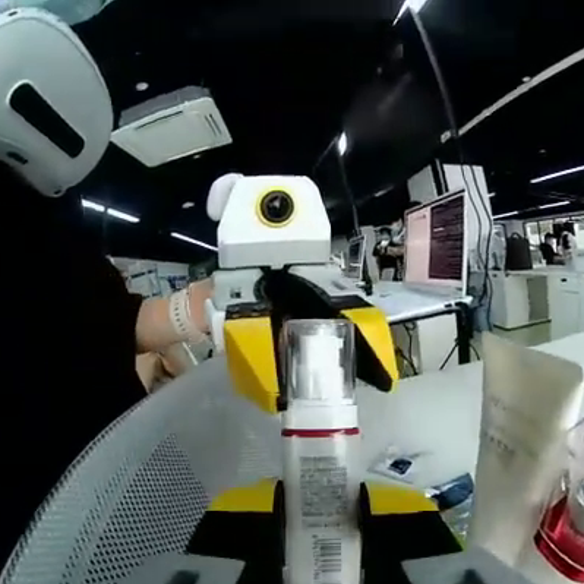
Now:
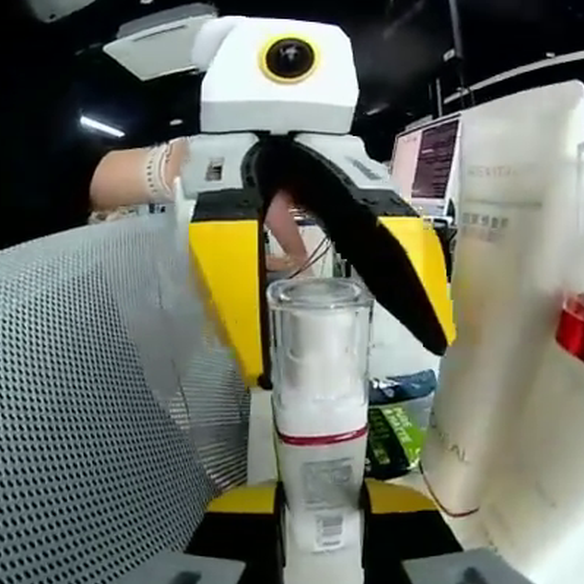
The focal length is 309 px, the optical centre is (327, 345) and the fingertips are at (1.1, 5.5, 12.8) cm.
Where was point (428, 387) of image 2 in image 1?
[467, 491]
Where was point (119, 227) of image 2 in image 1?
[177, 387]
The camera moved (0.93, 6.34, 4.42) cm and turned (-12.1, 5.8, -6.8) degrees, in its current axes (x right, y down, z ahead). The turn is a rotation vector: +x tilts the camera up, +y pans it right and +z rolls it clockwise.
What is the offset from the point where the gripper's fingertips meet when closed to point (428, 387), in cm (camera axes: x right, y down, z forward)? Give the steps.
Match in image 1: (467, 491)
Lens distortion: too large to triangulate
Estimated depth ≈ 24.8 cm
Right of the camera ≈ 8.4 cm
Down from the camera ≈ 3.5 cm
From the fingertips = (right, down, depth) - fingertips = (8.4, 3.5, 24.8) - (1.1, 5.5, 12.8) = (7.3, -2.0, 12.0) cm
Between the fingers? no
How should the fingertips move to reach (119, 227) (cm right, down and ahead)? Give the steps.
Match in image 1: (177, 387)
Lens distortion: too large to triangulate
Estimated depth ≈ 19.5 cm
Right of the camera ≈ -16.9 cm
Down from the camera ≈ -9.5 cm
From the fingertips = (right, down, depth) - fingertips = (-16.9, -9.5, 19.5) - (1.1, 5.5, 12.8) = (-18.0, -15.0, 6.7) cm
Between the fingers? no
